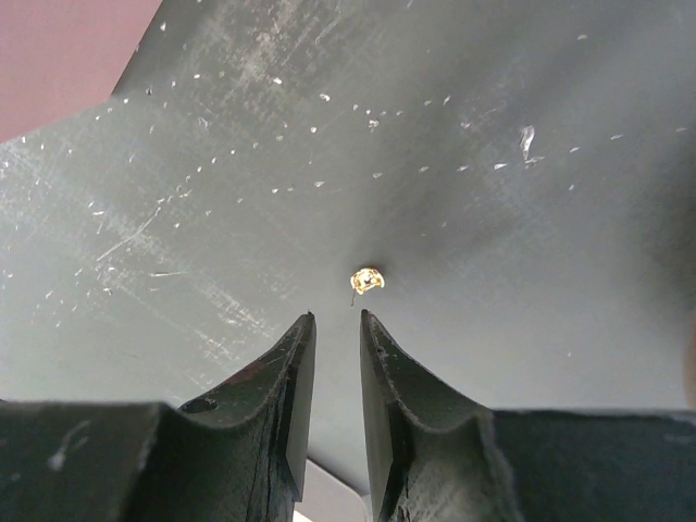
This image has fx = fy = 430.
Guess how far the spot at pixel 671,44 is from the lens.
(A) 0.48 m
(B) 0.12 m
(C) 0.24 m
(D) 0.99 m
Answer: (B)
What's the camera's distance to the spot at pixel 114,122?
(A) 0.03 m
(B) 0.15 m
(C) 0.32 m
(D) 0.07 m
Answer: (B)
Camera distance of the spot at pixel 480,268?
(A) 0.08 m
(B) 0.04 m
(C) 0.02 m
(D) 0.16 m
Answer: (D)
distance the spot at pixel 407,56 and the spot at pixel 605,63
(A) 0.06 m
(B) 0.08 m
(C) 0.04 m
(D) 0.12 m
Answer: (A)
